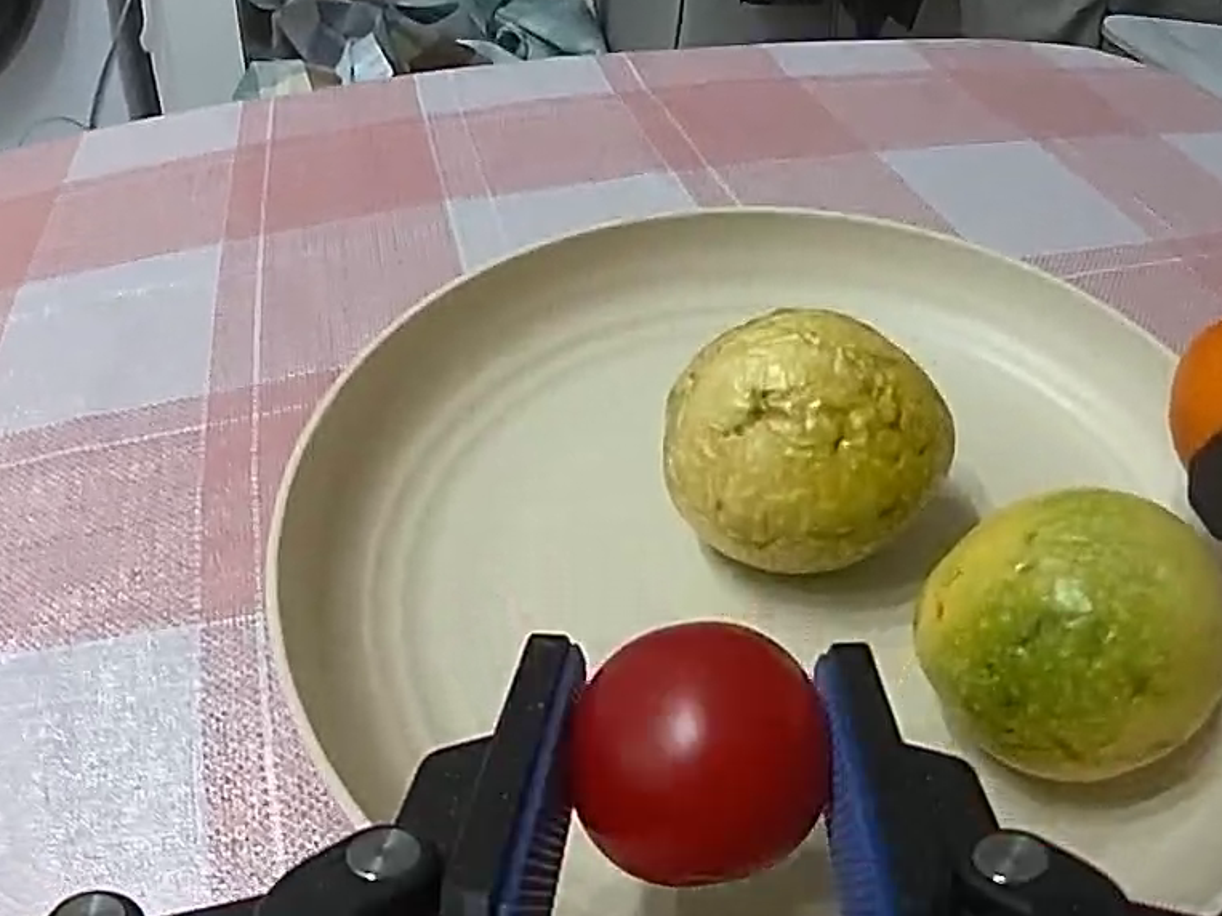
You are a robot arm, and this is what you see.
The cream plate at (438,532) is the target. Which way does the wrinkled yellow fruit at (809,441) have to move in the image to reach it, right or left? Answer: left
In this photo, with respect to the yellow-green fruit at (1072,633), does the wrinkled yellow fruit at (809,441) appear left or right? Answer: left
To get the red tomato at (697,750) onto the cream plate at (438,532), is the required image direction down or up? Answer: up
The red tomato at (697,750): which way does the cream plate at (438,532) have to move to get there, right or left? Answer: right
quick depth q: does the cream plate at (438,532) need to go farther from the cam or closer to the cam to get to the yellow-green fruit at (1072,633)? Answer: closer
Is the wrinkled yellow fruit at (809,441) thinner than 85 mm across? Answer: yes
The cream plate at (438,532) is the target. Does the red tomato at (697,750) need to go farther from the camera or closer to it to reach it? Answer with one word. Answer: farther
Looking at the picture, is the wrinkled yellow fruit at (809,441) down or up from the red tomato at (697,750)? Just say which. Answer: up
